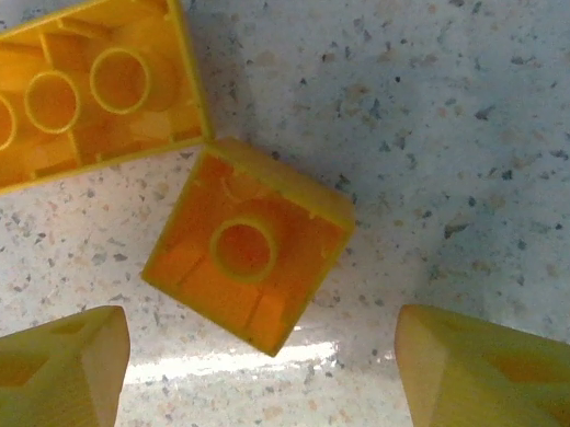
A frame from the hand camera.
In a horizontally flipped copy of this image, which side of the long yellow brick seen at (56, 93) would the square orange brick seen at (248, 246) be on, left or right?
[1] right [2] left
2
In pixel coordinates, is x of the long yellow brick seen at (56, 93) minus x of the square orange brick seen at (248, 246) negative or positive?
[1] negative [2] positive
1
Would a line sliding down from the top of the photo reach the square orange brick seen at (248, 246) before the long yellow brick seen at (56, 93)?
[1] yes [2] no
2
